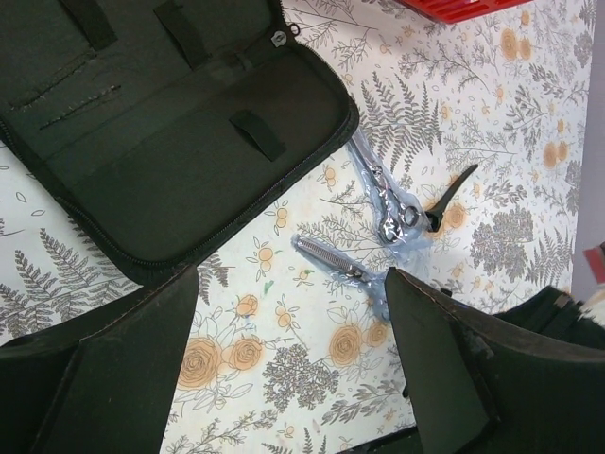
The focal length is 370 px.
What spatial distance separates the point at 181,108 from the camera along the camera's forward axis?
0.26m

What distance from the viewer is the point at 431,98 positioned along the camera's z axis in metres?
0.40

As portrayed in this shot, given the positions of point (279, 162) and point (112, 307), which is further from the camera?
point (279, 162)

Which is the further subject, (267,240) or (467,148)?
(467,148)

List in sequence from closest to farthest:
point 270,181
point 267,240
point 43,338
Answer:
point 43,338, point 270,181, point 267,240

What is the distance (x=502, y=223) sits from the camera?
1.608 feet

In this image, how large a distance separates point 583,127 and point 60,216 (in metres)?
0.74

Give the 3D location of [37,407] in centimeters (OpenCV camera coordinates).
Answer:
(-4.1, 2.8, 5.8)

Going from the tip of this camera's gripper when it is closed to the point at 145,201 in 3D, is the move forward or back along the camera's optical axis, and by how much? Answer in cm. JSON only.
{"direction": "forward", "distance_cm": 8.2}

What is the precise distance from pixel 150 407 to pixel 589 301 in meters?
0.33

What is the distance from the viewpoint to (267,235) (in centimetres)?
30.5

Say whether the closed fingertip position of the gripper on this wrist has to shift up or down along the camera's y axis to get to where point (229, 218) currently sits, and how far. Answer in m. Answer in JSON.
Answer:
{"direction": "up", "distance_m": 0.025}

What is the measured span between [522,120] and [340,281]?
367 millimetres

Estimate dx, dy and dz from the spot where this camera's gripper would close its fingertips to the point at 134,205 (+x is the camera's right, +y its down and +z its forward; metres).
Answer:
(-0.098, -0.033, 0.080)

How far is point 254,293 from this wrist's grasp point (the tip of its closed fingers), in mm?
159

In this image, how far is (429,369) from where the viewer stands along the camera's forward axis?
4.06 inches

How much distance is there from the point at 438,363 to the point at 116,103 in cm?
23.4

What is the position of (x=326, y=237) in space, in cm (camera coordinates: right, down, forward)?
(2.9, 0.7, 33.7)

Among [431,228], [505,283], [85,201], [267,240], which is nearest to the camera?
[85,201]

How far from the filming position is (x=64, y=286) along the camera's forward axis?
231 mm

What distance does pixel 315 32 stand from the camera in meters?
0.32

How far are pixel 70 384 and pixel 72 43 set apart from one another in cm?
22.1

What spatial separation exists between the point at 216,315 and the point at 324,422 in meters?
0.16

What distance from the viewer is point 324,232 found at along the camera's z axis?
1.100 feet

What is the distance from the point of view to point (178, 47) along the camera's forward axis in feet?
0.82

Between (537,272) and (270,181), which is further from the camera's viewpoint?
(537,272)

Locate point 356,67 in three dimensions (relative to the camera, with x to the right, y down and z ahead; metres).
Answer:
(0.057, -0.151, 0.343)
